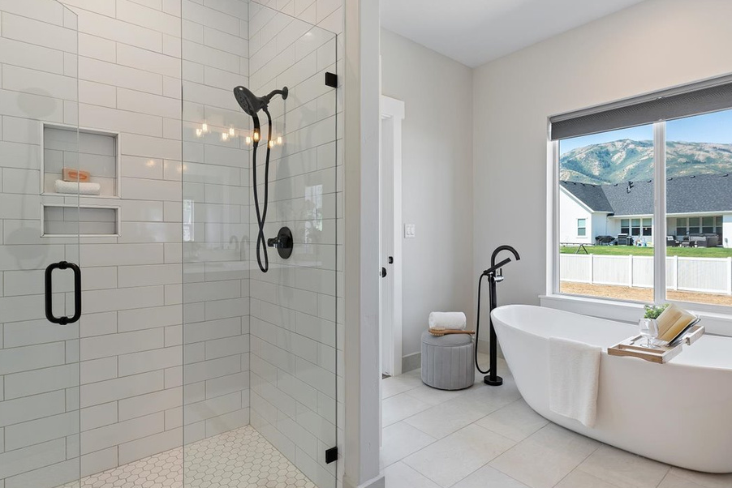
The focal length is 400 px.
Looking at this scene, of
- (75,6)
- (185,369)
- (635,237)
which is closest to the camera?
(185,369)

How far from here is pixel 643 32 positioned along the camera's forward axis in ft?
9.34

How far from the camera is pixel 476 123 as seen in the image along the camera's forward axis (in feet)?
13.2

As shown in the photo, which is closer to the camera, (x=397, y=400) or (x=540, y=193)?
(x=397, y=400)

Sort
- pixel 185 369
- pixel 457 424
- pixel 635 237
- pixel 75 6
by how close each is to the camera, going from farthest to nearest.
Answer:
1. pixel 635 237
2. pixel 457 424
3. pixel 75 6
4. pixel 185 369

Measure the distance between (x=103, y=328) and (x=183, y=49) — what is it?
1.42 meters

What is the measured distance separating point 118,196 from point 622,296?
11.7 ft

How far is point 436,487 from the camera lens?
6.31 ft

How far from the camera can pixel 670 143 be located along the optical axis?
2907 millimetres

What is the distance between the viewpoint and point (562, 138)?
344 cm

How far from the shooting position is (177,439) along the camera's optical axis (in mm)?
2324

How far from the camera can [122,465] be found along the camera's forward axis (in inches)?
84.6

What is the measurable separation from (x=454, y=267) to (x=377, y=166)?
91.9 inches

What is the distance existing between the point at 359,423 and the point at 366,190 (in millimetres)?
986

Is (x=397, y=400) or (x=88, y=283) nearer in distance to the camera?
(x=88, y=283)

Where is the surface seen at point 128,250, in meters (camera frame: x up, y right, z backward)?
(-0.04, -1.24, -2.18)

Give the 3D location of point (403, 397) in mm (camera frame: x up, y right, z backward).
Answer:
(-1136, 283, -2986)

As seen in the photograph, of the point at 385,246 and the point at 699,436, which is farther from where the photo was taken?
the point at 385,246

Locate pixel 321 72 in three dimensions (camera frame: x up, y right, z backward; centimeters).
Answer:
(76, -19, -180)

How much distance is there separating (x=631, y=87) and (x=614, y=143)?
0.46 metres

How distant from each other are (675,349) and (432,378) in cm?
164

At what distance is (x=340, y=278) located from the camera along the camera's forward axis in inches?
70.7

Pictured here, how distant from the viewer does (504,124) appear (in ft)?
12.4
